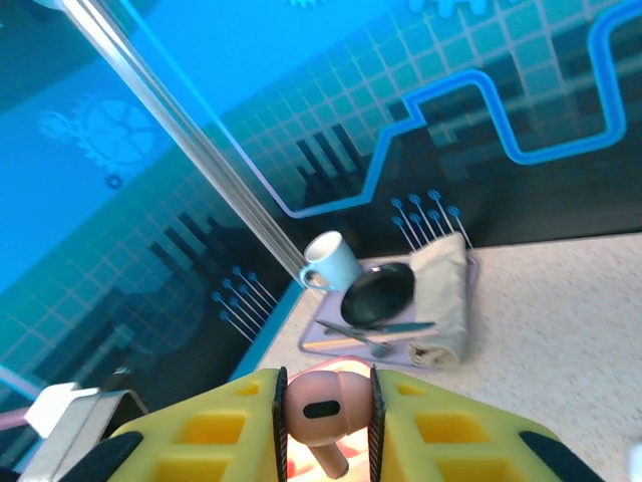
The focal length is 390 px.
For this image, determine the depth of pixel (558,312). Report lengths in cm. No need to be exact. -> 51
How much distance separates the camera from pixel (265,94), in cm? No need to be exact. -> 67
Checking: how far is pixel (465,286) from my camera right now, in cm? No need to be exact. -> 60
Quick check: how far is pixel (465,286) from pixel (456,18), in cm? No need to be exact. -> 36
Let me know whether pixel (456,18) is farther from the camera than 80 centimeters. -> no
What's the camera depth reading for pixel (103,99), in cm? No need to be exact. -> 71
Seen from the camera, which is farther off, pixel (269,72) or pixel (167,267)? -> pixel (167,267)
